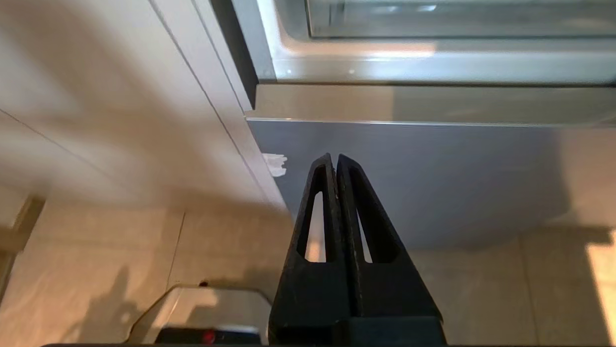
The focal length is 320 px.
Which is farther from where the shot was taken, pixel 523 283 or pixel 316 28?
pixel 523 283

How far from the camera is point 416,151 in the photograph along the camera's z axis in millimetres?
469

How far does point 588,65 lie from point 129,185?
3.562 feet

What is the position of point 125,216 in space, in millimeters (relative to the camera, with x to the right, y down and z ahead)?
(-697, 164, 1210)

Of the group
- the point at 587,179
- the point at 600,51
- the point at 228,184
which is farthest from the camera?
the point at 228,184

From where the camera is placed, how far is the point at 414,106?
41.3cm

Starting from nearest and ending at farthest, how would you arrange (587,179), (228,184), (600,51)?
(600,51) → (587,179) → (228,184)

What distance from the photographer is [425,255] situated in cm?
105.6

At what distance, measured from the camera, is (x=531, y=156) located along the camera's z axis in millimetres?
459

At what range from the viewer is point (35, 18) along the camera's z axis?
0.401 metres

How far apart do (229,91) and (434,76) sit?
0.990ft

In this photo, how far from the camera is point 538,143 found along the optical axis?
0.424m

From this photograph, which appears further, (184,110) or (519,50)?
(184,110)

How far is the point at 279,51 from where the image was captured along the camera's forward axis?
408 mm

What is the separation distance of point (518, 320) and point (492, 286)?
11.4 centimetres

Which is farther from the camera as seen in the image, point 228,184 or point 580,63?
point 228,184

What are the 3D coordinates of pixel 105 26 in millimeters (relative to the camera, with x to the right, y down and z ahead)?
(-258, -187, 405)

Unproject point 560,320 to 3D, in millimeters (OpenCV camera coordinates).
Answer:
(750, 436, 935)

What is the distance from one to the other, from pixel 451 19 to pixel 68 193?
127.8 cm

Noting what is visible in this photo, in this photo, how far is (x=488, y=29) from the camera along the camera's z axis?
37.7 centimetres

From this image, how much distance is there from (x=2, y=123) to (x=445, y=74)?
86.9 cm

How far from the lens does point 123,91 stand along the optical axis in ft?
1.741

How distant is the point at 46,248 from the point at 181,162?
882mm
